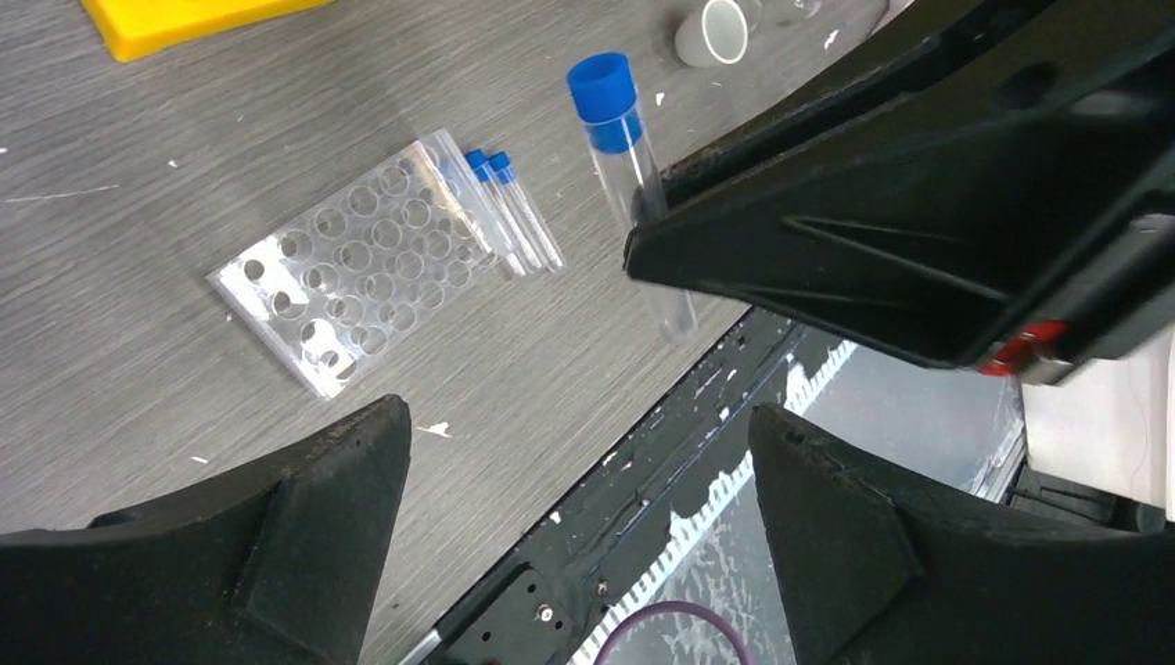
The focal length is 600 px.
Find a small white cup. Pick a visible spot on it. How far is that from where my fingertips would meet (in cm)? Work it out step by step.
Where the fingertips would meet: pixel (576, 408), depth ~ 14.9 cm
Small white cup: pixel (711, 33), depth ~ 42.1 cm
Ahead = object depth - fingertip depth = 42.1 - 14.9 = 27.2 cm
Right of the fingertips ~ 9.1 cm
Down from the fingertips ~ -23.2 cm
Total distance = sqrt(ahead**2 + right**2 + down**2) = sqrt(27.2**2 + 9.1**2 + (-23.2)**2) = 36.9 cm
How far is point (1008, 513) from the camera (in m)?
0.078
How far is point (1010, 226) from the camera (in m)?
0.119
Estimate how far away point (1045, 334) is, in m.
0.125
